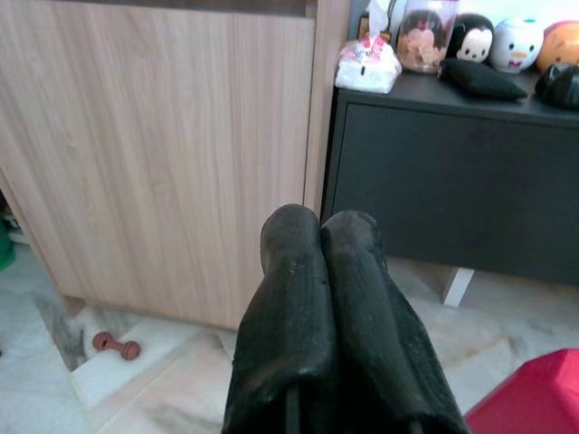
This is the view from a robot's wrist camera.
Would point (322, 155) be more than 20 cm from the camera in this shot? Yep
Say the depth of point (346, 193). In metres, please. 0.707 m.
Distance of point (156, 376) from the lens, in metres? Looks like 0.757 m.
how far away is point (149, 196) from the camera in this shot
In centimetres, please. Around 59.0 cm.
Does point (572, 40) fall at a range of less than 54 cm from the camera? Nope
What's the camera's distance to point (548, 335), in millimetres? Approximately 875 mm.
